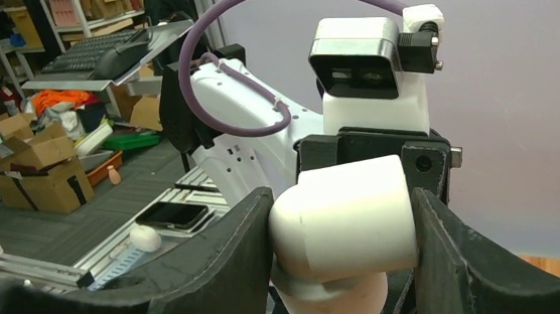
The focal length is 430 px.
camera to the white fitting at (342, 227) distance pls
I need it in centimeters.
11.7 centimeters

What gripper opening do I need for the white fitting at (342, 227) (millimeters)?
40 millimeters

